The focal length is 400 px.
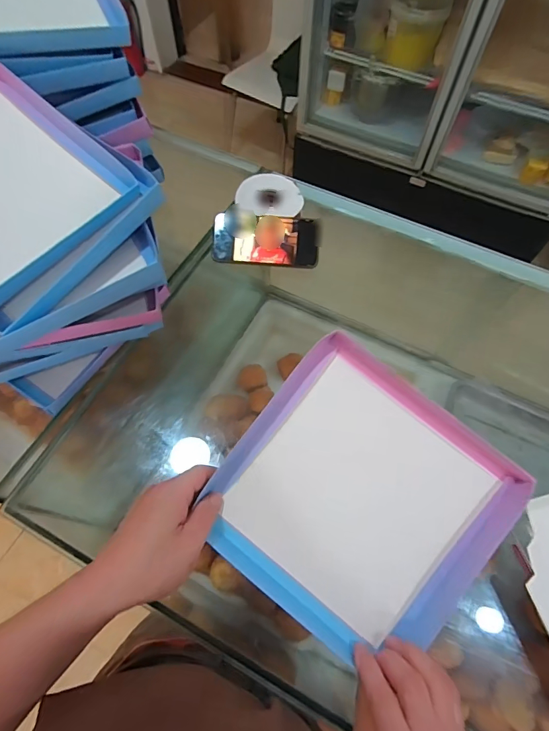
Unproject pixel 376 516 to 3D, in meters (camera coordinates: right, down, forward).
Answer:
(0.101, 0.150, 0.400)

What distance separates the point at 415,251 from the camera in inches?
58.02

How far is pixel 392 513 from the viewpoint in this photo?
1.302 ft

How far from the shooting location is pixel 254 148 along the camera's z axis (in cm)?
227.1

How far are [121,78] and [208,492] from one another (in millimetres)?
531

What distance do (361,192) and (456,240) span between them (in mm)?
1337

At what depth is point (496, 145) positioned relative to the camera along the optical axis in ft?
5.195

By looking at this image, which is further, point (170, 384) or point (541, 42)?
point (541, 42)

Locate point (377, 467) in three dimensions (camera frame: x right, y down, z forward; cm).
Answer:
(10.3, 10.3, 40.5)

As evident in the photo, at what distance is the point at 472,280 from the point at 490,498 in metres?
1.190

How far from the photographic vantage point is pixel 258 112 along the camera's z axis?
7.536 feet

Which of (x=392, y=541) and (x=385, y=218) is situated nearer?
(x=392, y=541)

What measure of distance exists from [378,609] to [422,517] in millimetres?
96

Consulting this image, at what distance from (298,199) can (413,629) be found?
0.575 metres

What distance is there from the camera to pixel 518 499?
1.176ft

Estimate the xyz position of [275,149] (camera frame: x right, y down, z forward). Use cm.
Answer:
(0.6, -122.7, 228.1)

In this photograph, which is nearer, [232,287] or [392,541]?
[392,541]

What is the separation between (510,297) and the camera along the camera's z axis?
1287 millimetres

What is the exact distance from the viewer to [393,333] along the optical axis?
157.2cm

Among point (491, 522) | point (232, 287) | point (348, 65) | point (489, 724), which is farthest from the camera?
point (348, 65)

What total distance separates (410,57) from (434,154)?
0.341 meters

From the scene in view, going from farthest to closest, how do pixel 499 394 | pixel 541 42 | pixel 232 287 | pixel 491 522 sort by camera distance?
pixel 541 42, pixel 232 287, pixel 499 394, pixel 491 522

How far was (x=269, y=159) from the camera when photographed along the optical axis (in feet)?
7.474
